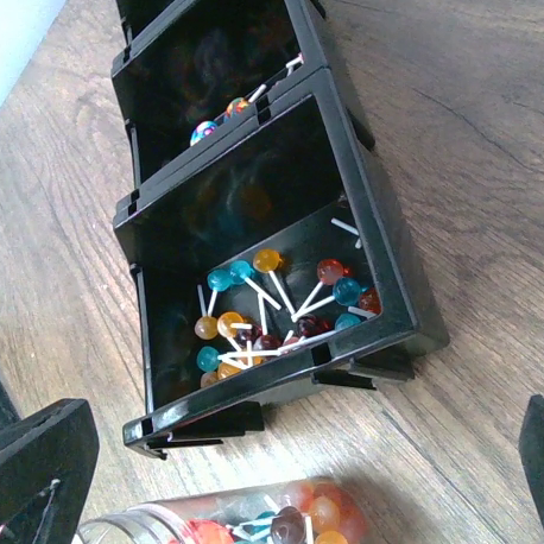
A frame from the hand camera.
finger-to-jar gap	0.129 m.
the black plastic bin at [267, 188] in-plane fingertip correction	Left: 0.021 m / up: 0.001 m.
